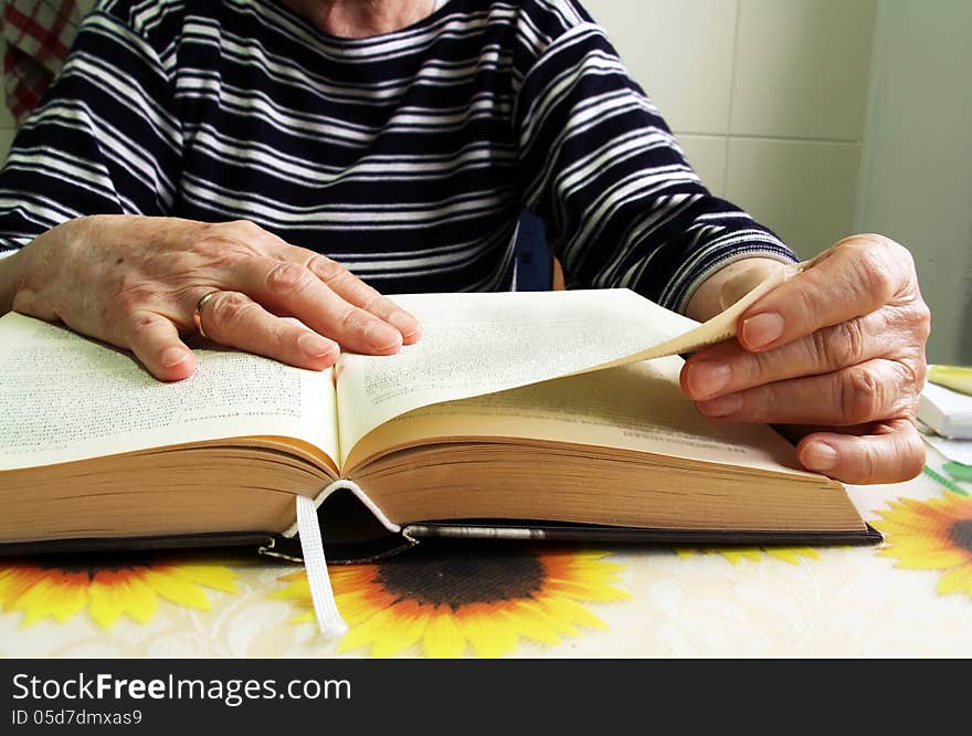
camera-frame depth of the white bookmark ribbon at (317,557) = 0.355 m
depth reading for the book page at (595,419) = 0.384 m
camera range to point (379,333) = 0.422 m
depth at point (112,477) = 0.358 m
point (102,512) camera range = 0.364 m
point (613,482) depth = 0.373 m
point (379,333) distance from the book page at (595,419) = 0.086 m
